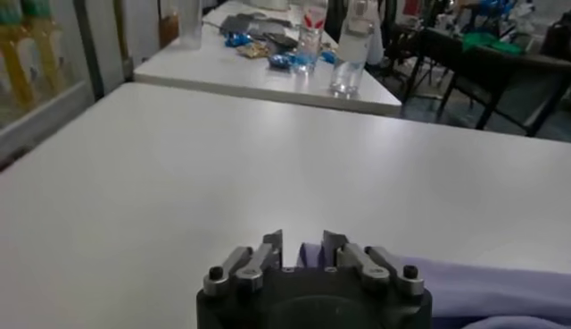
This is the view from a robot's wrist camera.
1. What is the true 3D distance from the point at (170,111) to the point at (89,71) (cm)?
Approx. 33.8 cm.
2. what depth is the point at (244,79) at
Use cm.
Approx. 65.8 cm.
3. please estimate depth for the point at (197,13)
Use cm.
Approx. 78.9 cm.
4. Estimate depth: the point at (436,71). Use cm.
Approx. 405.3 cm.
